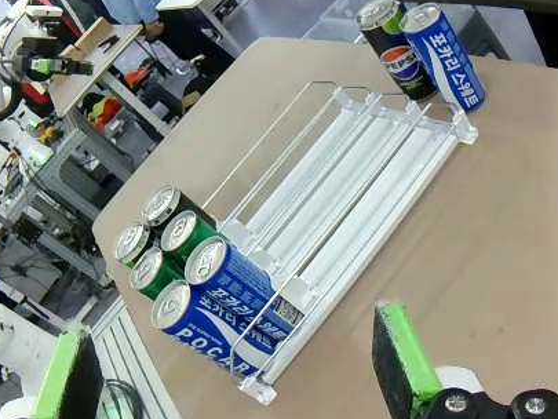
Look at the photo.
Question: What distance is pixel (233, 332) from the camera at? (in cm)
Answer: 47.3 cm

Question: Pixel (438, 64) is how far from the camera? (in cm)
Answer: 52.0 cm

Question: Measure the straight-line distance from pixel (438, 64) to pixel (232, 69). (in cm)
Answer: 66.4 cm

